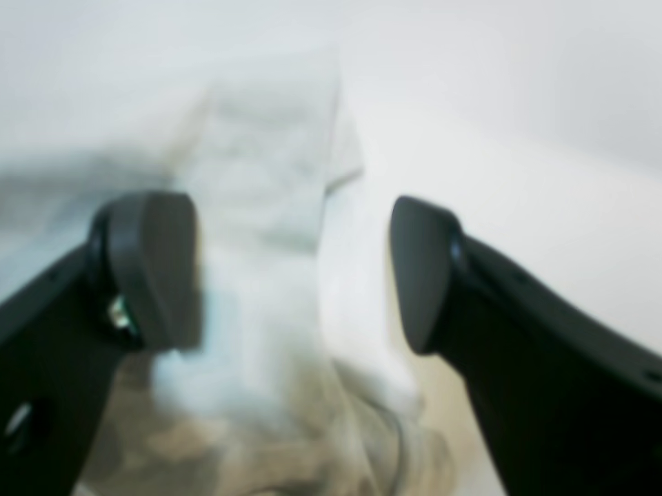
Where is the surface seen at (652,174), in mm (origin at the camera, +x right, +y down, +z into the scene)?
(119, -27, 154)

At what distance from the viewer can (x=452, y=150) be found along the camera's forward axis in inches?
5.04

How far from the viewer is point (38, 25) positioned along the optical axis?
0.09 m

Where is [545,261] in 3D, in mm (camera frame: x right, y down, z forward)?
(82, 5, 155)

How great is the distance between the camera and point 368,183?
0.12 metres

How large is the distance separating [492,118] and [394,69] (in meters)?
0.04

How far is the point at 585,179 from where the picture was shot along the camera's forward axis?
0.480 feet

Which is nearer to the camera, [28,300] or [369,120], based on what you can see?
[28,300]

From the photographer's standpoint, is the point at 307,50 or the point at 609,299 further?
the point at 609,299

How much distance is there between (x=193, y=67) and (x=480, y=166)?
9.7 cm

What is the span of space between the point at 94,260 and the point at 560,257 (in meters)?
0.16

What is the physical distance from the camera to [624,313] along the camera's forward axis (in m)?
0.18

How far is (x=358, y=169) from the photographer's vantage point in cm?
11.4

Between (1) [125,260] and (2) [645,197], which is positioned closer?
(1) [125,260]

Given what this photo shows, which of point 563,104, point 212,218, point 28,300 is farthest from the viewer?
point 563,104

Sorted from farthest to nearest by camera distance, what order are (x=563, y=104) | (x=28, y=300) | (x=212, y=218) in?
1. (x=563, y=104)
2. (x=212, y=218)
3. (x=28, y=300)

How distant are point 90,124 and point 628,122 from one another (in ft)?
0.58

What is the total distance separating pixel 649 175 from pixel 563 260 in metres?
0.04

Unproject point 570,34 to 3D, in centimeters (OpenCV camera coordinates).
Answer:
(7.3, -6.6, 12.4)

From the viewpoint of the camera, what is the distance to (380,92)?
4.53 inches

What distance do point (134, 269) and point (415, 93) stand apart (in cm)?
9.5

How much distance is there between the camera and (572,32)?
124 millimetres

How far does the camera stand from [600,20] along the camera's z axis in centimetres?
12.5
